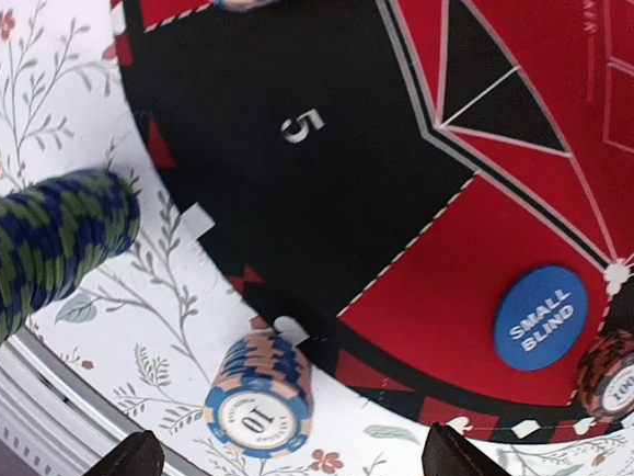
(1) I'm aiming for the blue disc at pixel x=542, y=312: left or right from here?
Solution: right
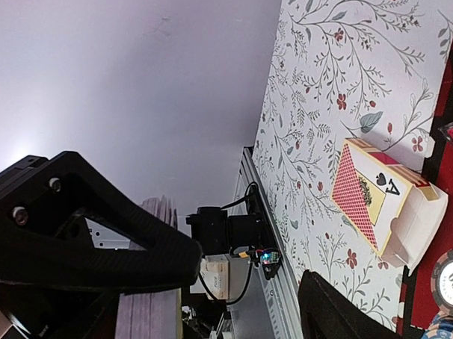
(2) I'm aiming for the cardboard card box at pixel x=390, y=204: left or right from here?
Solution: right
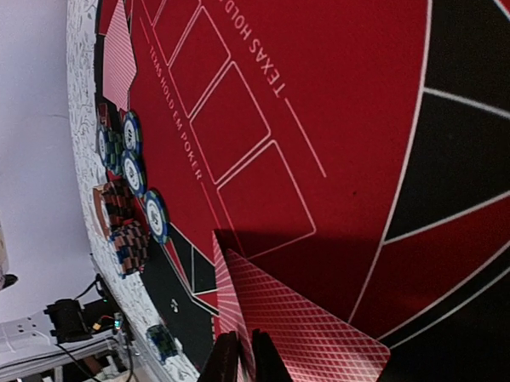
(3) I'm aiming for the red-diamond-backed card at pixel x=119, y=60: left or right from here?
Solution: left
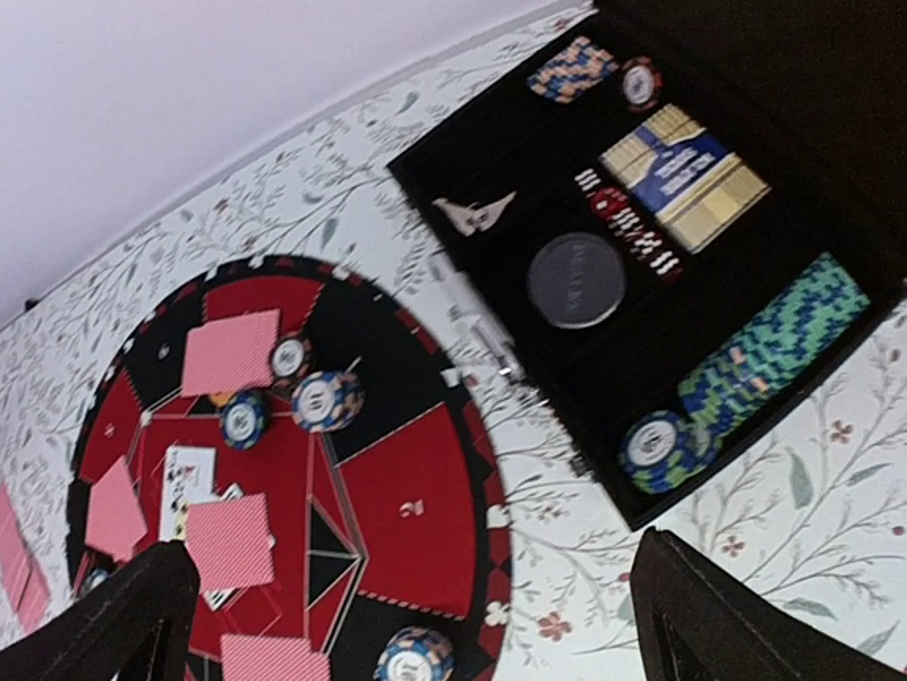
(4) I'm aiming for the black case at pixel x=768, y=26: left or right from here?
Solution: right
